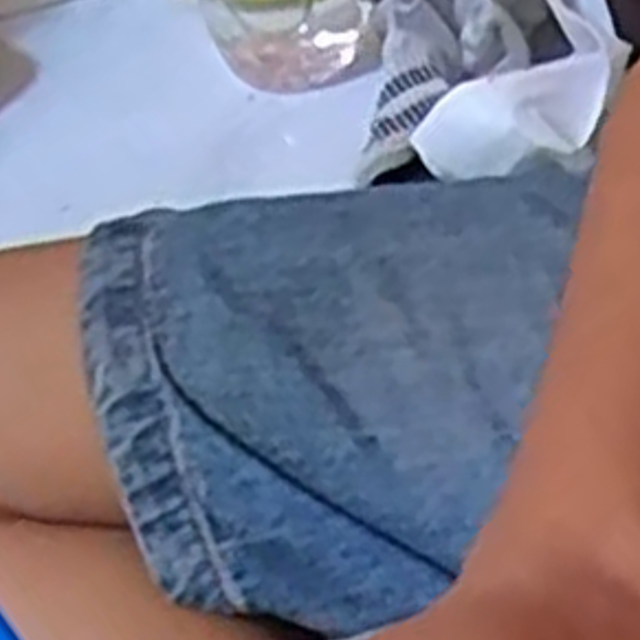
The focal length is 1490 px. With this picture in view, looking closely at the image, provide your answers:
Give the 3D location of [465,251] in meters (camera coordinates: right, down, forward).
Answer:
(0.048, -0.023, 0.492)

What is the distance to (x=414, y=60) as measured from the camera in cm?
71.6

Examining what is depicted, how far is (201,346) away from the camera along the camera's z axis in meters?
0.48

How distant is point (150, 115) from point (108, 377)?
0.34m

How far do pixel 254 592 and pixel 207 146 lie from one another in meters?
0.36

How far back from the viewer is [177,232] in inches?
20.02

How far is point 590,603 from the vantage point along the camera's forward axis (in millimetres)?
229

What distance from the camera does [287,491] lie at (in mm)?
463

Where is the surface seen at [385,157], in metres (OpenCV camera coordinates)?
(0.031, -0.076, 0.697)

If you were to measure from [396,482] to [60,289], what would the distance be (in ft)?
0.45

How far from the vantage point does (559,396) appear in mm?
306

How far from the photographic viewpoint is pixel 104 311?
1.593ft

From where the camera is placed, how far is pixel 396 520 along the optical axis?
1.526ft

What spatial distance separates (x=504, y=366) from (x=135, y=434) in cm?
11.7

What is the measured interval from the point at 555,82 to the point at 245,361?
26.5cm

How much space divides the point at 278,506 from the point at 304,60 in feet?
1.23

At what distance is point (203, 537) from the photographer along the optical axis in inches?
18.06

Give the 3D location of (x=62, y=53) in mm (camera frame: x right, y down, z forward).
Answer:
(-138, -144, 816)
